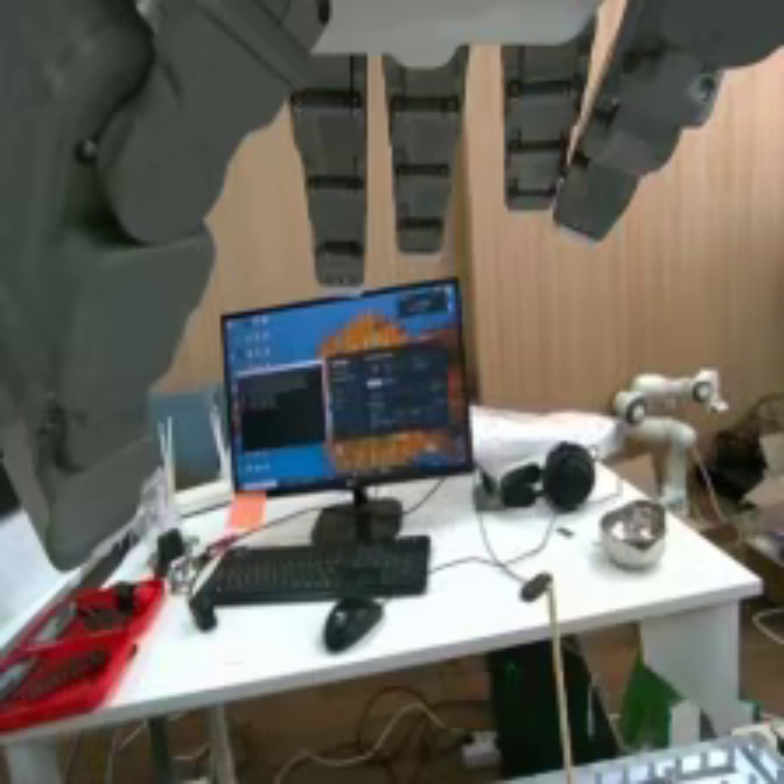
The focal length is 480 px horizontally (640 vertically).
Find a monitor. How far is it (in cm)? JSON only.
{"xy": [355, 393], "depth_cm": 106.8}
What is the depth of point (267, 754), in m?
1.625
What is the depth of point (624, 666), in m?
1.824
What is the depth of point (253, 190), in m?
2.596
